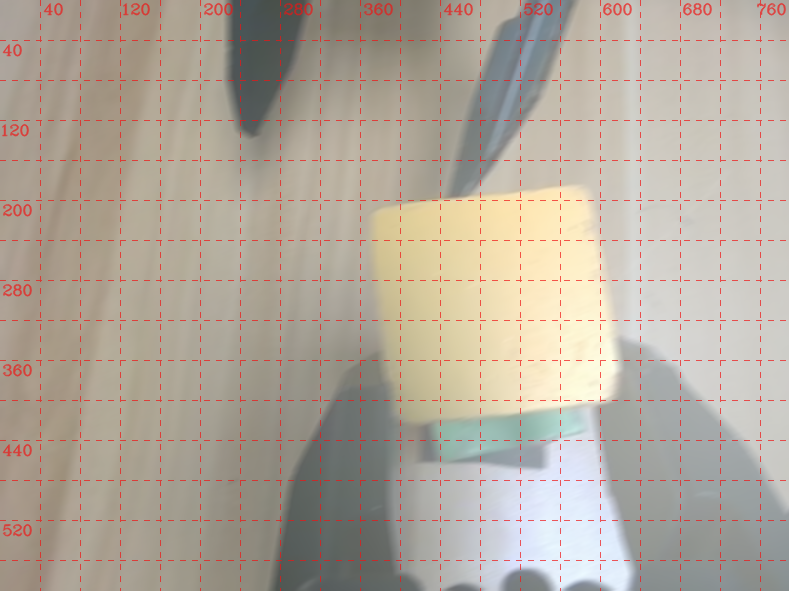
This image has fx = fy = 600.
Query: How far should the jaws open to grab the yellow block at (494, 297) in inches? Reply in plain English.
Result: Around 1.7 inches across.
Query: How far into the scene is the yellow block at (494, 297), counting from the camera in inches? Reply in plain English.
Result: Around 4.4 inches.
